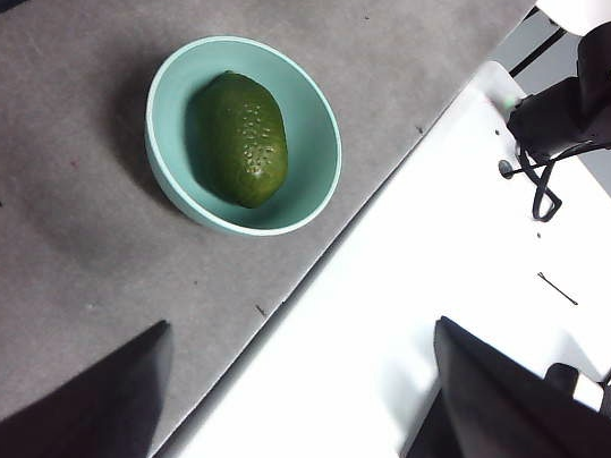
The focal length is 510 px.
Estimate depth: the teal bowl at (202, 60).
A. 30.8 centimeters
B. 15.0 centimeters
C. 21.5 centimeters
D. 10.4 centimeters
A
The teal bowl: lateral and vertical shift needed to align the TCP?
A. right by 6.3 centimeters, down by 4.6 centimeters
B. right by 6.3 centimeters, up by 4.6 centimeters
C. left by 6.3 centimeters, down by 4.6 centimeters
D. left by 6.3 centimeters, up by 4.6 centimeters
D
